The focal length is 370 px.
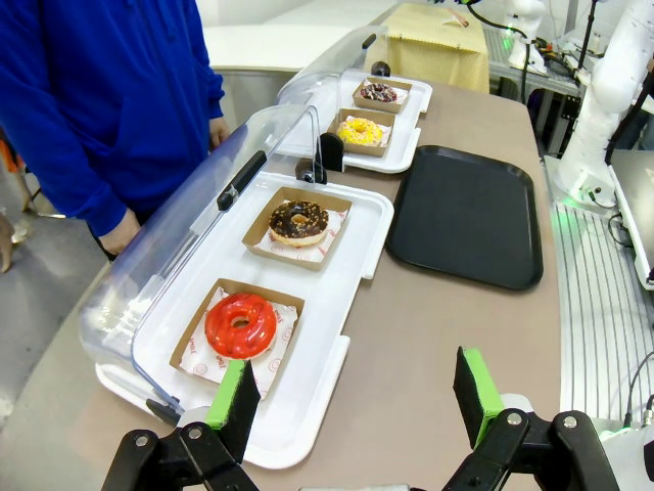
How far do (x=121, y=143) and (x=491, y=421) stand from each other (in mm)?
693

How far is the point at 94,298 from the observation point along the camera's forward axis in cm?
32.2

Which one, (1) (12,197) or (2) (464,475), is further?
(1) (12,197)

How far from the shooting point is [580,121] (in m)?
0.771

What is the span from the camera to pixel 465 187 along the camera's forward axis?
68.0 cm

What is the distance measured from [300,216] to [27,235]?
2287 millimetres

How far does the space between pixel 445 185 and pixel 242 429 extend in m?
0.651

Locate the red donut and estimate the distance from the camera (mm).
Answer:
(241, 326), 453 mm

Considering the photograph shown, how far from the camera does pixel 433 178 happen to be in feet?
2.284

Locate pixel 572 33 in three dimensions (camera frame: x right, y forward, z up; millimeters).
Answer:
(1639, 1766, 1450)

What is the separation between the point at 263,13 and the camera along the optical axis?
6.229ft

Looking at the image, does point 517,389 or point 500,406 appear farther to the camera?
point 517,389

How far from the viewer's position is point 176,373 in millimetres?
433

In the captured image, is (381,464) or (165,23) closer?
(381,464)

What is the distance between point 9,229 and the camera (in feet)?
5.711

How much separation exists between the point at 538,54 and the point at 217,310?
1.931m

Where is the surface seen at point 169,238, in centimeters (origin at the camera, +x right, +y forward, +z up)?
(-15.5, 34.1, 1.2)

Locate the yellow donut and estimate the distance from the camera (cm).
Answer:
[361,131], 75.7 cm

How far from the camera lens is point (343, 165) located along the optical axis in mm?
706
